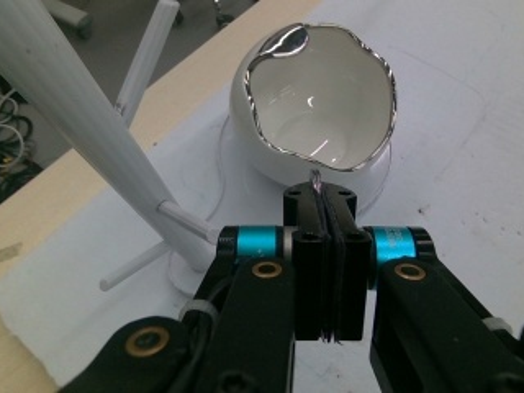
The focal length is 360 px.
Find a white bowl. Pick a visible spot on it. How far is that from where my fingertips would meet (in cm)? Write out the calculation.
Where the fingertips would meet: at (313, 216), depth ≈ 11.2 cm
White bowl: at (313, 95), depth ≈ 32.9 cm
Ahead = object depth - fingertip depth = 32.9 - 11.2 = 21.7 cm
Right of the fingertips ≈ 2.0 cm
Down from the fingertips ≈ -9.9 cm
Total distance = √(ahead² + right² + down²) = √(21.7² + 2.0² + (-9.9)²) = 23.9 cm
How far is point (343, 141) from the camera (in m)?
0.339
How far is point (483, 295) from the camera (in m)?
0.292
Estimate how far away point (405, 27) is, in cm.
44.4
